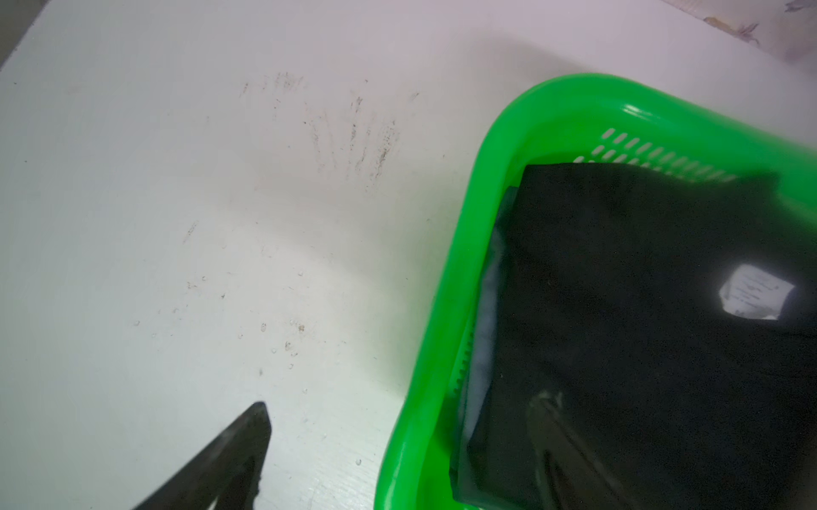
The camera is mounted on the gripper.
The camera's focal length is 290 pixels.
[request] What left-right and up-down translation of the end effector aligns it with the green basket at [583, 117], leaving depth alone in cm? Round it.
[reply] 9 to the right; 8 up
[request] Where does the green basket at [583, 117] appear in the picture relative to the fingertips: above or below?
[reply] above
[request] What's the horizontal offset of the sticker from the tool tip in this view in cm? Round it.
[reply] 22 to the right
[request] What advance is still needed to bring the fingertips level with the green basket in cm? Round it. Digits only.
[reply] 10
